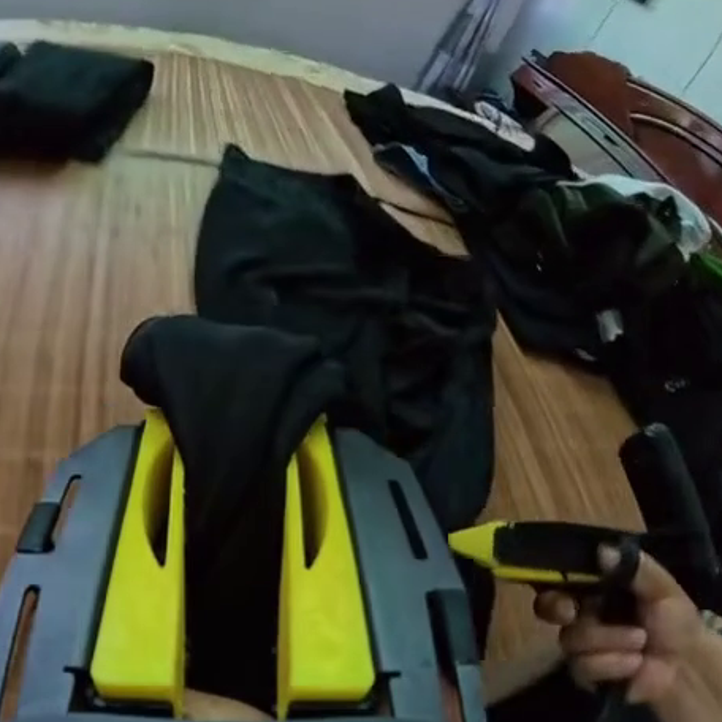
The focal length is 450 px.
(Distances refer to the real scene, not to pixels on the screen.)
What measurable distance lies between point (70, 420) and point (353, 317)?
385 mm

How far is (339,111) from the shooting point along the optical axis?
1.195 meters

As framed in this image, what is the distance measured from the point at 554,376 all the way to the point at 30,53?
3.894 feet

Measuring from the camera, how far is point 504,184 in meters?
1.006

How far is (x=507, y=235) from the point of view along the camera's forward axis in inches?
38.87

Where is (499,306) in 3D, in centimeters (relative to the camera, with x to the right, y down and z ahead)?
(26.0, -10.3, 83.7)

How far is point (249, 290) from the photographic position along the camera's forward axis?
0.565 meters

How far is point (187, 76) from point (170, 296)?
2.748ft

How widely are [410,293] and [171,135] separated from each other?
539mm

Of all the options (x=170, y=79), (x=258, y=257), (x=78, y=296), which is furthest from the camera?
(x=170, y=79)

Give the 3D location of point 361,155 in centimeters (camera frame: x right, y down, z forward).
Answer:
(2.2, -48.4, 102.7)

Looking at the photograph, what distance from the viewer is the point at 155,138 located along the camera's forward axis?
2.390 ft

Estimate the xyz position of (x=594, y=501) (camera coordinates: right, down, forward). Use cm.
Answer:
(39.2, 20.8, 67.6)

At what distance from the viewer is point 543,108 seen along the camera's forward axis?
1980 mm

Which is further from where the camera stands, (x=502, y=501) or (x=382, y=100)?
(x=382, y=100)

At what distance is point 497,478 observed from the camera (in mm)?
592

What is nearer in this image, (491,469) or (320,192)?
(491,469)

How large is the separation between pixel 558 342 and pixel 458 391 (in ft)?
1.228

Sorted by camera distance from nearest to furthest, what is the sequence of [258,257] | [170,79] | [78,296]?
[78,296] → [258,257] → [170,79]

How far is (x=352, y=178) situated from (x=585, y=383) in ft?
1.956

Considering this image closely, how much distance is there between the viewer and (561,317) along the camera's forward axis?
899mm

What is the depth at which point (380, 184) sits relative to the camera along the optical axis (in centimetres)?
96.6

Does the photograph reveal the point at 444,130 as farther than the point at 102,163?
Yes
